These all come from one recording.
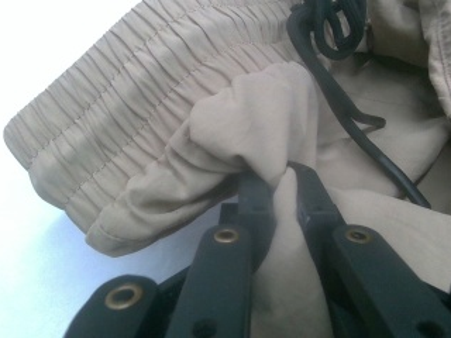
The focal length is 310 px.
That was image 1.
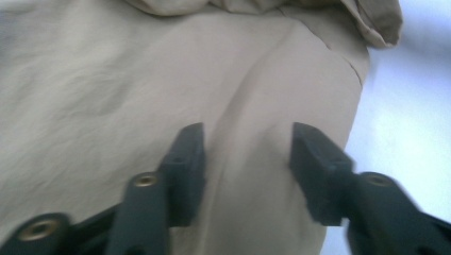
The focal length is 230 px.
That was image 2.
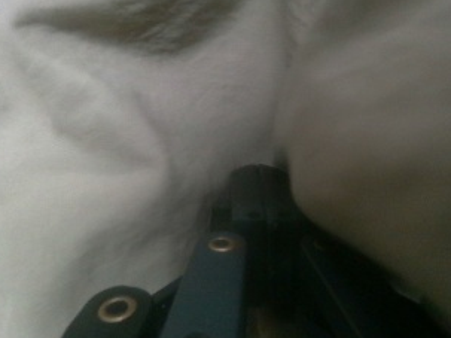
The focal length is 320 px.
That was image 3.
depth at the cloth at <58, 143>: 10.3 cm
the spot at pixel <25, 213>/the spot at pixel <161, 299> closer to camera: the spot at pixel <161, 299>
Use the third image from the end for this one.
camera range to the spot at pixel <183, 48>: 9.6 cm
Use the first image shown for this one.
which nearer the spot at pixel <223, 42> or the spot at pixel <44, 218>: the spot at pixel <223, 42>
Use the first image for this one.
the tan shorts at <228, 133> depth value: 8.6 cm
